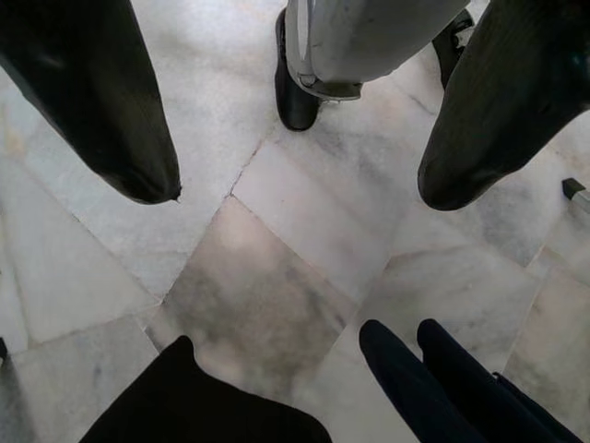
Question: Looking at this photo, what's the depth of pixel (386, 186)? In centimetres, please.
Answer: 65.2cm

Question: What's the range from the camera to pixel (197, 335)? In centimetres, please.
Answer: 66.0cm

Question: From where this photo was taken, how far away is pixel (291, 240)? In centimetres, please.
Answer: 65.2cm

